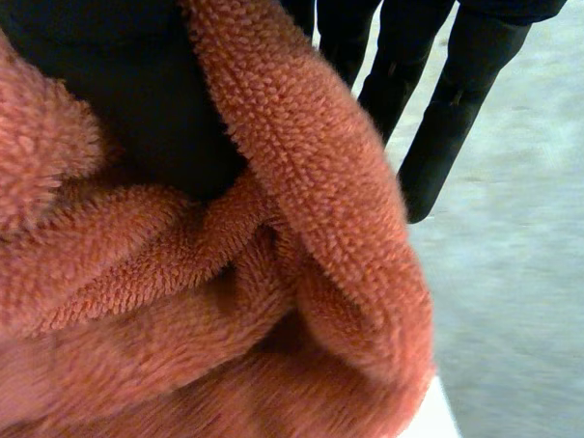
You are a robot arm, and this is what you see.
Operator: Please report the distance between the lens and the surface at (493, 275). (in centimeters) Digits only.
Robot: 52.2
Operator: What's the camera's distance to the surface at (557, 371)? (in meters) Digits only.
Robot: 0.560
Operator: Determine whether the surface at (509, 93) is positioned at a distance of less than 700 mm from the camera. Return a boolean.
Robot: true
